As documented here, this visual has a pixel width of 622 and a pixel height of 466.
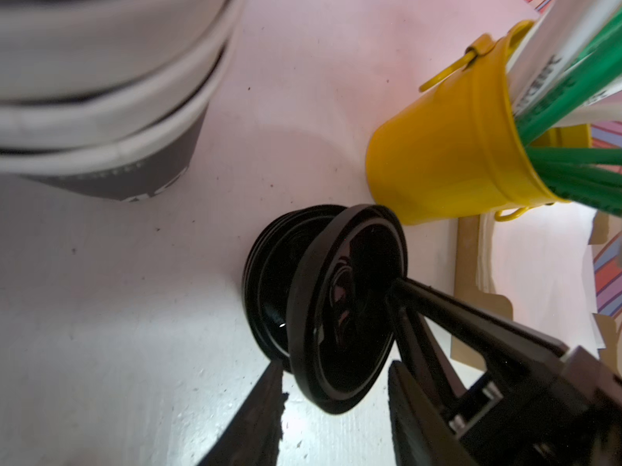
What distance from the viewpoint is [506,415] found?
0.276 feet

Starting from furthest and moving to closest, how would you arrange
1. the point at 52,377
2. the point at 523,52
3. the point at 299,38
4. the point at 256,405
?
the point at 299,38 > the point at 52,377 > the point at 523,52 > the point at 256,405

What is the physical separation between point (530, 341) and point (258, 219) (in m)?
0.155

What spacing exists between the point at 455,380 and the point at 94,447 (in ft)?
0.582

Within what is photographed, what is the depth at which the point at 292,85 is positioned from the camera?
197 mm

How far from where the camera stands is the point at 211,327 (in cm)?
16.3

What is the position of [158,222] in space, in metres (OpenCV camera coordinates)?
(-0.085, -0.006, 0.156)

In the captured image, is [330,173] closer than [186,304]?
No

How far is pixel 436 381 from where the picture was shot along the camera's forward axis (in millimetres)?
116

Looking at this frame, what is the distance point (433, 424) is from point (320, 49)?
237 millimetres

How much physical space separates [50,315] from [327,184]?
0.550 feet

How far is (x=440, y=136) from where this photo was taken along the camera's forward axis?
0.494 ft

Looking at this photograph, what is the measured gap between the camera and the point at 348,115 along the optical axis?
0.215 meters

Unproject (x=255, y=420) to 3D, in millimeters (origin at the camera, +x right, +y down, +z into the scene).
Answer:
(-14, 45, 69)

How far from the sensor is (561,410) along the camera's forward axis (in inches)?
3.03

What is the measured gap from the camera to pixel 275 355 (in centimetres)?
14.9

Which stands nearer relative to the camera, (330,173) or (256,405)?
(256,405)
